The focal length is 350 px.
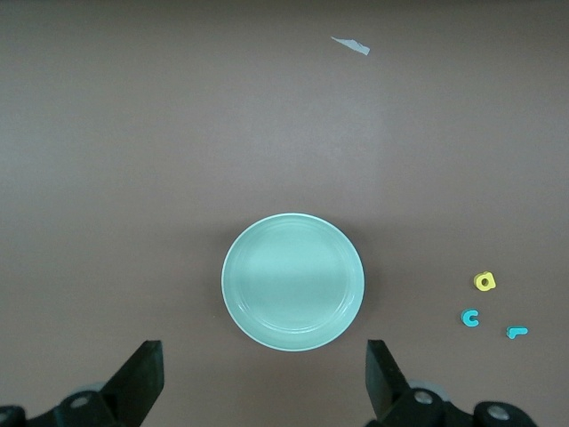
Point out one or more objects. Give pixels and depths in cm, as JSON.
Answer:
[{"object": "green plate", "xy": [292, 281], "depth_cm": 49.9}]

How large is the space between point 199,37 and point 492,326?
0.582 metres

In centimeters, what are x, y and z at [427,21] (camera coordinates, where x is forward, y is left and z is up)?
(45.1, -18.5, 25.9)

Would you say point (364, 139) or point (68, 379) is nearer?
point (364, 139)

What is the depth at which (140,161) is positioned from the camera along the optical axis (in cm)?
49.3

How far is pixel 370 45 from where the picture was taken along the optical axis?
45.9cm

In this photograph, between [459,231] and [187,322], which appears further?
[187,322]

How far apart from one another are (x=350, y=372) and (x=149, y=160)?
429mm

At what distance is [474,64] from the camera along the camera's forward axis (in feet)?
1.491

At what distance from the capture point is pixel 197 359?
52.4 cm

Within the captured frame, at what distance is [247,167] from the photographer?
1.595ft

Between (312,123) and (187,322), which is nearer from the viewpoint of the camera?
(312,123)

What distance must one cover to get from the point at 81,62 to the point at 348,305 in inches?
20.01

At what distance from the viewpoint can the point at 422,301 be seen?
19.51 inches

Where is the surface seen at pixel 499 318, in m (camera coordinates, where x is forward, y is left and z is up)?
(0.492, -0.306, -0.145)

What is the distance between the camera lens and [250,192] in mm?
490

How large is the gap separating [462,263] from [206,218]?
37.1 cm

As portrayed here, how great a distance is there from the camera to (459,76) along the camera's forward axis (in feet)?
1.500
